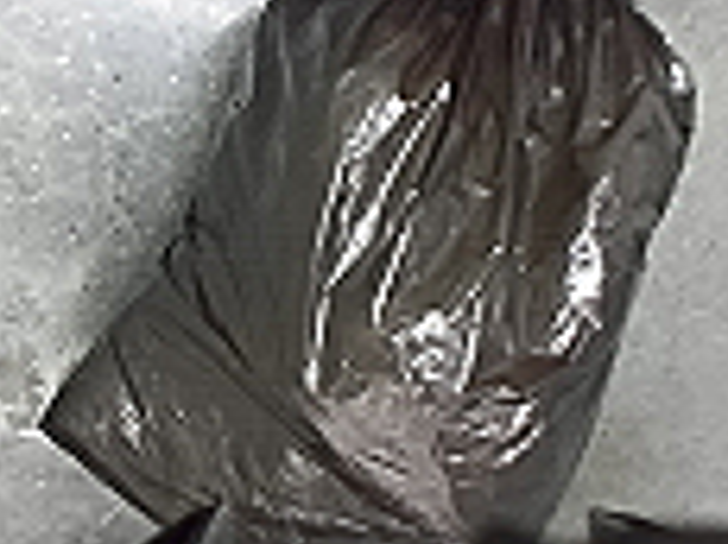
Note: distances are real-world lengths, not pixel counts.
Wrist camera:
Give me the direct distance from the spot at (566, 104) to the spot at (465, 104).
50 mm
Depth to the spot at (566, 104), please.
248 mm
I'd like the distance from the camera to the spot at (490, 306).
208 mm
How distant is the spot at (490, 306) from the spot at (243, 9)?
282 mm
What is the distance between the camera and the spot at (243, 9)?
378 mm
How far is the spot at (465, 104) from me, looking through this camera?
226 mm
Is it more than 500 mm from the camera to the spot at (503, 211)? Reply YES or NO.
NO
